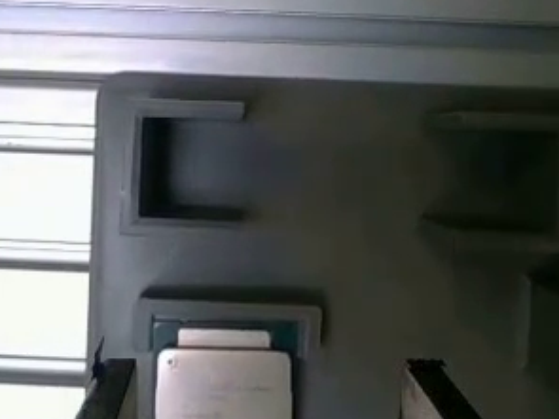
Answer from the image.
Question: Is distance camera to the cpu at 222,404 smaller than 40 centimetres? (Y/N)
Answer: Y

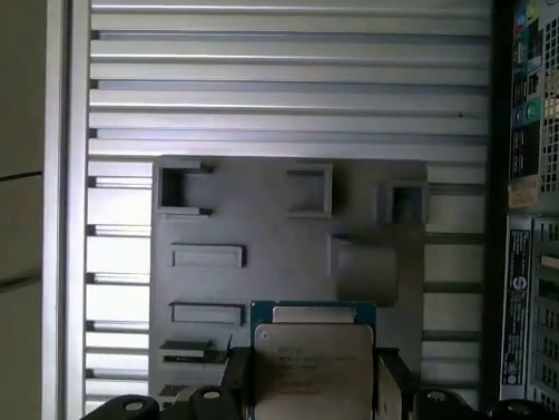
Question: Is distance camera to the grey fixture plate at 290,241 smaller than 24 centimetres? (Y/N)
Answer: N

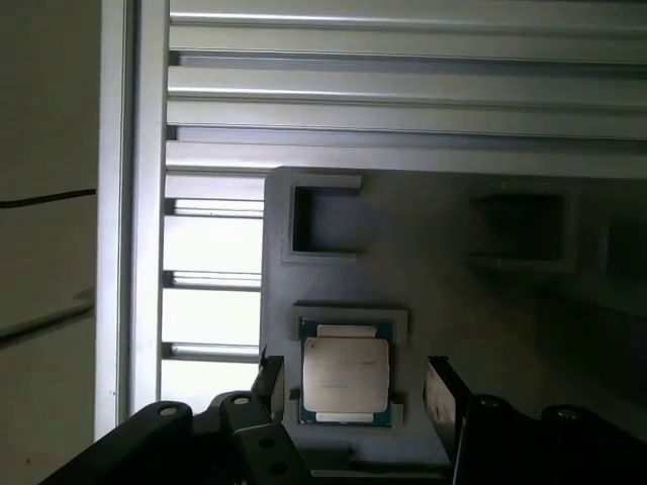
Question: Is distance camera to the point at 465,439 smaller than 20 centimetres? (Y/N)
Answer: Y

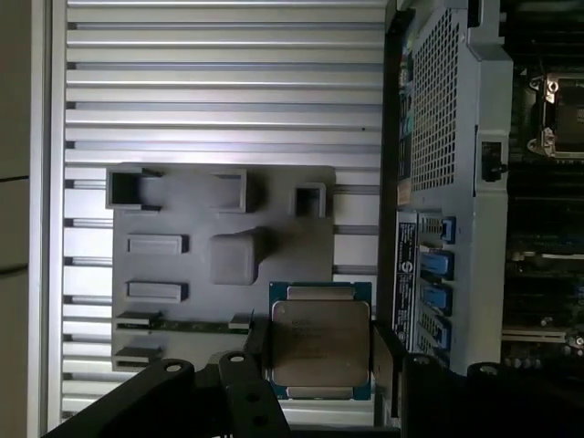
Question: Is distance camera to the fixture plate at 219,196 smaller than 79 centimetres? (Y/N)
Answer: Y

